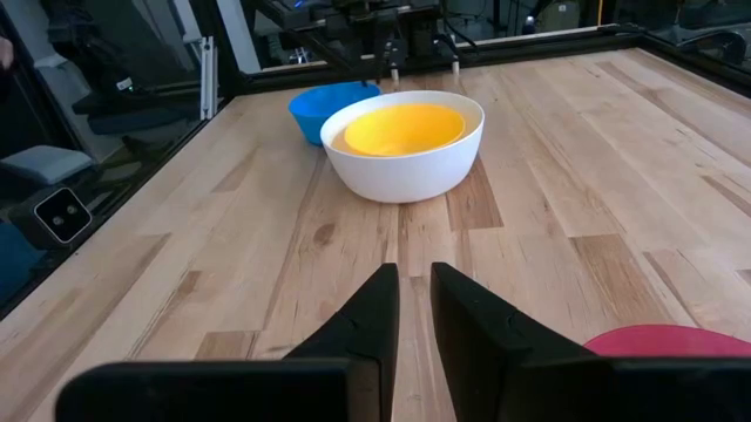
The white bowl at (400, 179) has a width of 13.4 centimetres.
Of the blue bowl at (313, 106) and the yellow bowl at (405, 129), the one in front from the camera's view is the yellow bowl.
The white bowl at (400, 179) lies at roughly 32.3 centimetres from the camera.
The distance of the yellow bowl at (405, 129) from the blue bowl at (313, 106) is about 16.1 centimetres.
